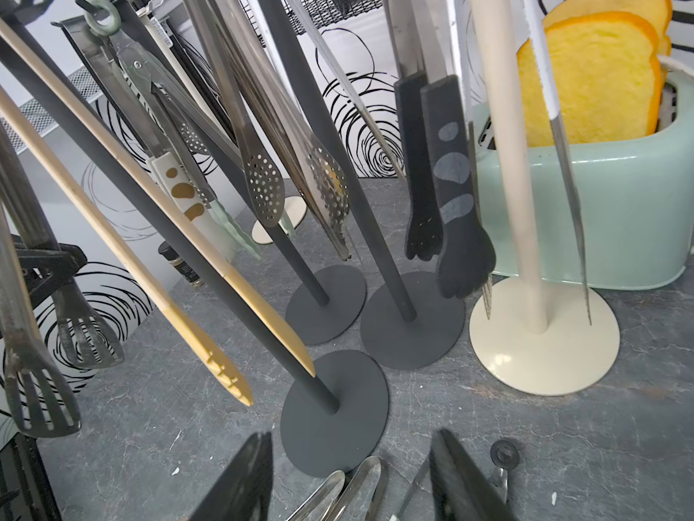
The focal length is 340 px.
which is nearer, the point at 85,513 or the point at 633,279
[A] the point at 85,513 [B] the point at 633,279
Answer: B
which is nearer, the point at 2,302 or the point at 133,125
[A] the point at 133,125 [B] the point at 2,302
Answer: B
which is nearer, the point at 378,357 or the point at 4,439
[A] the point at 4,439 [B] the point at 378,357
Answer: B
